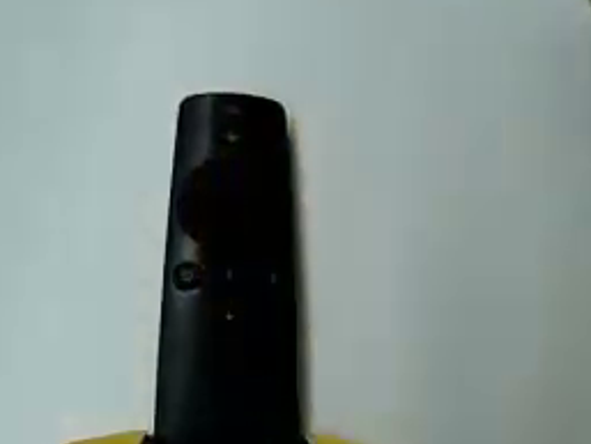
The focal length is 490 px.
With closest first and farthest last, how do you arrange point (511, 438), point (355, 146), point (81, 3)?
point (511, 438), point (355, 146), point (81, 3)

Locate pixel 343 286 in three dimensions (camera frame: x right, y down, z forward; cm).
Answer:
(1.5, 2.0, 15.2)

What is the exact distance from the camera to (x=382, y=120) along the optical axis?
0.18 metres

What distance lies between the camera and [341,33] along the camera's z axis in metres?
0.20

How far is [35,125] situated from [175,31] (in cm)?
7.3

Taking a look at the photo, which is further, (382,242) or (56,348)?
(382,242)

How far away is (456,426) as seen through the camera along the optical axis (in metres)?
0.14

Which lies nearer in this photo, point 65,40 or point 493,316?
point 493,316

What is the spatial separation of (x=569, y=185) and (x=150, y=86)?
0.17m

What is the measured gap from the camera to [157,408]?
4.38 inches

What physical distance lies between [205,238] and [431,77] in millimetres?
121

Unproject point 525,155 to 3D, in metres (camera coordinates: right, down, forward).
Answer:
(0.092, -0.025, 0.178)

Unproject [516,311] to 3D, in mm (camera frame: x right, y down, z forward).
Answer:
(75, 31, 151)

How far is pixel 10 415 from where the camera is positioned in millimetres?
125

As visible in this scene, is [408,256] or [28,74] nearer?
[408,256]

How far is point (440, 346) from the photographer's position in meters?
0.14

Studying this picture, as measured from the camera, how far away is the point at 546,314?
15.1 centimetres

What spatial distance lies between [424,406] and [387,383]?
1.4 cm

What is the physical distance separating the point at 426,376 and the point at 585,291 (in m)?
0.07

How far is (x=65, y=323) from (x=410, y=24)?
18.7cm

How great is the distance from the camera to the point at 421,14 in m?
0.21

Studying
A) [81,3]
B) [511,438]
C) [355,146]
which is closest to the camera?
[511,438]

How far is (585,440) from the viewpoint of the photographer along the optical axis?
132 mm
